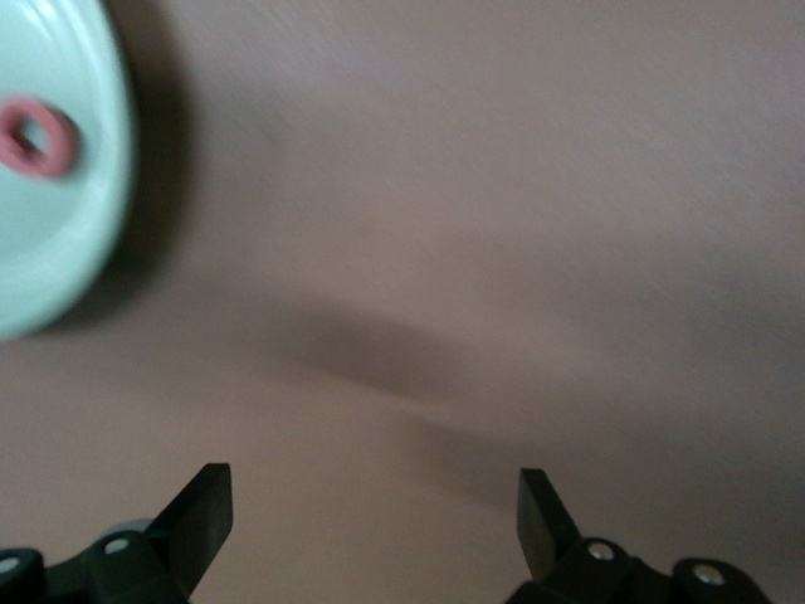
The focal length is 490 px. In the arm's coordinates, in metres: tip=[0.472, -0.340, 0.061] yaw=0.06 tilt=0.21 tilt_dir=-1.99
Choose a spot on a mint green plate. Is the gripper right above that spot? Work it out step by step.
Mint green plate: at (59, 49)
Where the gripper would land: (398, 400)
Error right in the image: about -0.130 m
Error up in the image: about 0.152 m
Image right, in the arm's axes = (cos(yaw), sin(yaw)) = (cos(0.06), sin(0.06)) = (0.998, 0.060)
Image up, in the arm's axes = (-sin(yaw), cos(yaw)) = (-0.060, 0.998)
Move = error right * image right + error up * image up = -0.130 * (0.998, 0.060) + 0.152 * (-0.060, 0.998) = (-0.139, 0.144) m
New position = tip + move = (0.472, -0.340) + (-0.139, 0.144) = (0.333, -0.196) m
Distance to move = sqrt((-0.139)^2 + 0.144^2) = 0.200 m
Lined up (within 0.02 m)? 0.200 >= 0.02, so no
